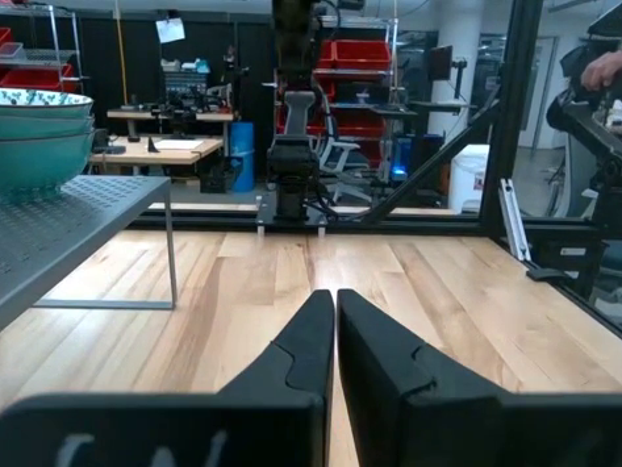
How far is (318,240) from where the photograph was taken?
738 mm

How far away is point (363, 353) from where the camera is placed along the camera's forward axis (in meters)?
0.079

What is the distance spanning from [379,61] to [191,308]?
4379mm

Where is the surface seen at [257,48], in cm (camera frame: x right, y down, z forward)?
(-57.4, -195.7, 448.5)

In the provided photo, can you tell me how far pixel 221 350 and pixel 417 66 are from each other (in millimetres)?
4572

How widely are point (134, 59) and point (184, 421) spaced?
5176mm

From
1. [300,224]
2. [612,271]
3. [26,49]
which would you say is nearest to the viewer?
[300,224]

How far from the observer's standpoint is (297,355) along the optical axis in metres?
0.070

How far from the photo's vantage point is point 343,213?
82.2cm

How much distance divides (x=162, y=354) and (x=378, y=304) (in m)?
0.257

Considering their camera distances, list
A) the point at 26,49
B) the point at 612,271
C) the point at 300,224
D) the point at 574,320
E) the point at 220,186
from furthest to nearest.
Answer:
the point at 26,49 → the point at 220,186 → the point at 612,271 → the point at 300,224 → the point at 574,320

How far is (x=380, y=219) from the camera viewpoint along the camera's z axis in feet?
2.562

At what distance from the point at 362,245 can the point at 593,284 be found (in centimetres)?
46.5

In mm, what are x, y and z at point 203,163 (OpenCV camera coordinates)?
(-592, -381, 2316)

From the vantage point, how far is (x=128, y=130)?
14.232 ft

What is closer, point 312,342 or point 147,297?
point 312,342

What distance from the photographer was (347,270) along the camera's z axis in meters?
0.624

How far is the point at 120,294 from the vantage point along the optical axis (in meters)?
0.525

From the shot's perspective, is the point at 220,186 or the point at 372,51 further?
the point at 372,51

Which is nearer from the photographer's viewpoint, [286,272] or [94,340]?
[94,340]

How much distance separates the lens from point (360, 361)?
8.1 cm

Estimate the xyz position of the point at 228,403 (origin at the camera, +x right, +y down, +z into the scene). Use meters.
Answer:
(-0.007, 0.014, 0.034)

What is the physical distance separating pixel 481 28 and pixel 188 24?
2983mm
